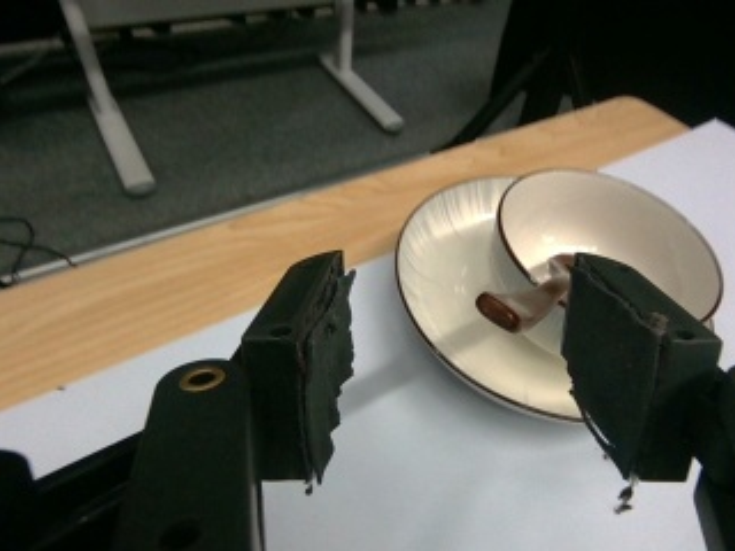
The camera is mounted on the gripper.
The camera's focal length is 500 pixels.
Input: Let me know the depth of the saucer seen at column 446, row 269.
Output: Looks like 11.8 inches.
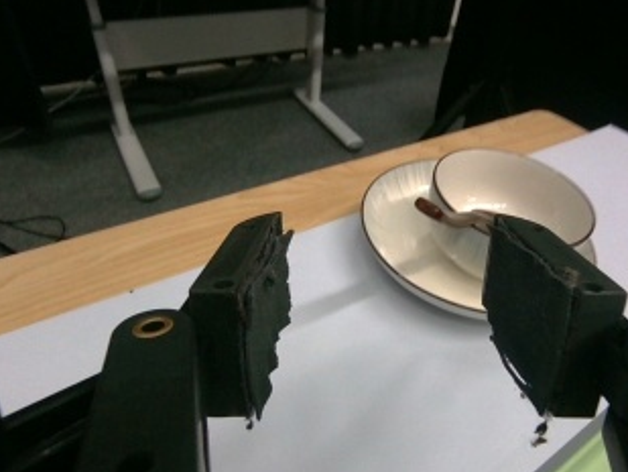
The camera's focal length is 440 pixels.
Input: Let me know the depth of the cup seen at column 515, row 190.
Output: Looks like 13.2 inches.
